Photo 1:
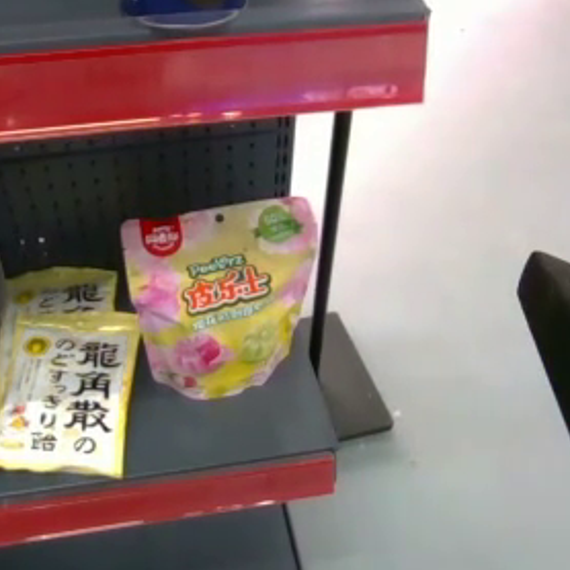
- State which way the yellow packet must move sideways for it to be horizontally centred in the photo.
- right
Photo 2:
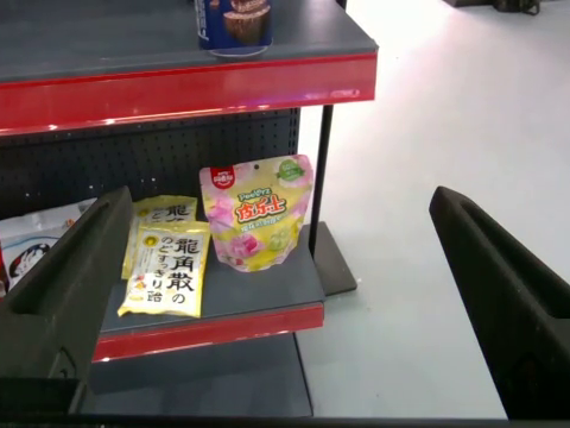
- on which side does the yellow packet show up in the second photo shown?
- left
